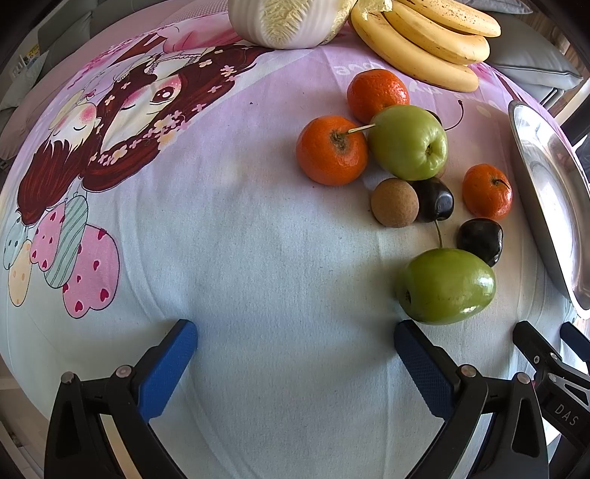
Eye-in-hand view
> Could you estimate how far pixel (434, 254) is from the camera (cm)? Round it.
9cm
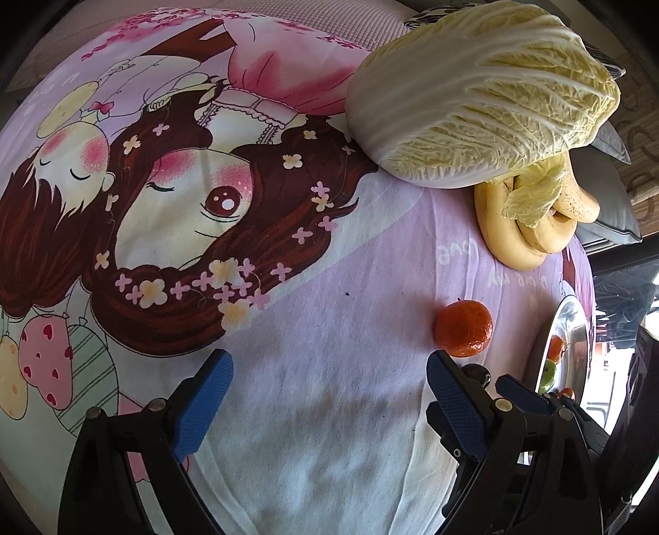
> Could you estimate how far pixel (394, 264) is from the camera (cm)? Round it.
15cm
